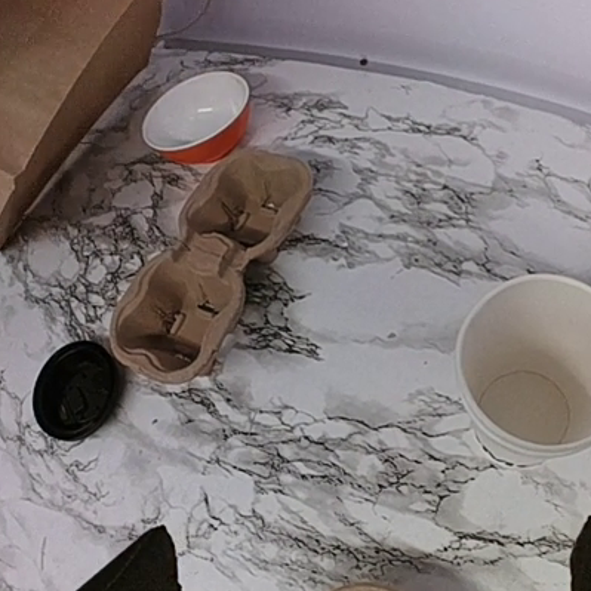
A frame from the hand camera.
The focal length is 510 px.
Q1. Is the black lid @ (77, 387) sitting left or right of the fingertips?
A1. left

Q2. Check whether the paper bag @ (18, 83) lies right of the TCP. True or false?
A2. false

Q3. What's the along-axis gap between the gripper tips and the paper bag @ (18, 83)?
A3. about 11.7in

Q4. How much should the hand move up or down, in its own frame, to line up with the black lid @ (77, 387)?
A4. 6.0in down

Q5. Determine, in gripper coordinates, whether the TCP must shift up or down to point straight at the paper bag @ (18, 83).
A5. up

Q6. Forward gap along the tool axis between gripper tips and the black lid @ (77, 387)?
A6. about 10.3in

